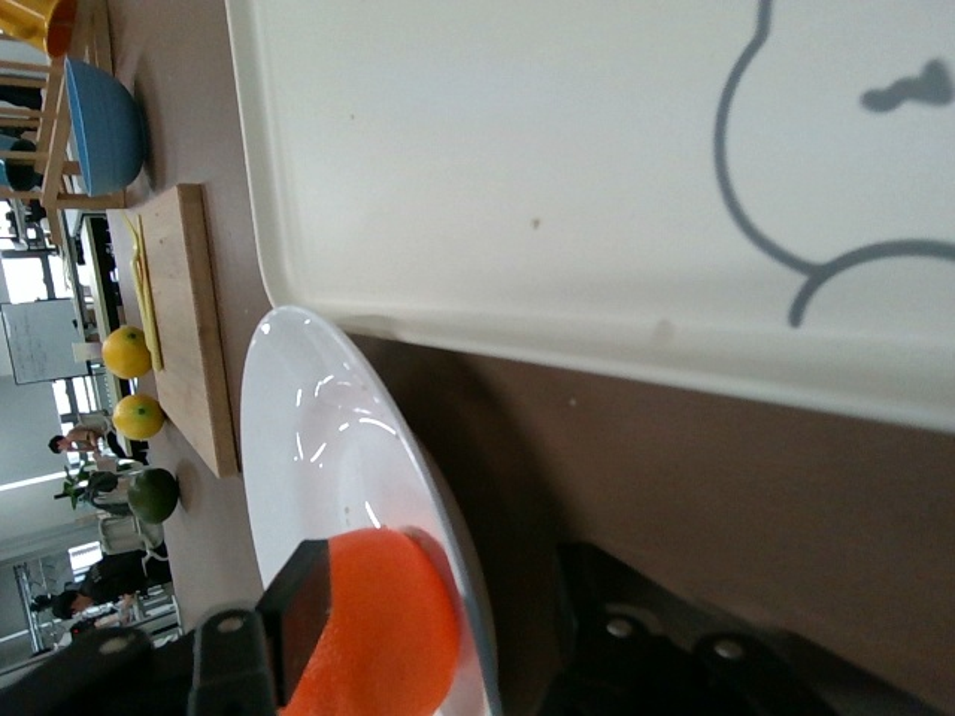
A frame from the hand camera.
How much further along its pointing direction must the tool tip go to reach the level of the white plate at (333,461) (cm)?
9.5 cm
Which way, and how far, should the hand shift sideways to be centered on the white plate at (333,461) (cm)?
5.4 cm left
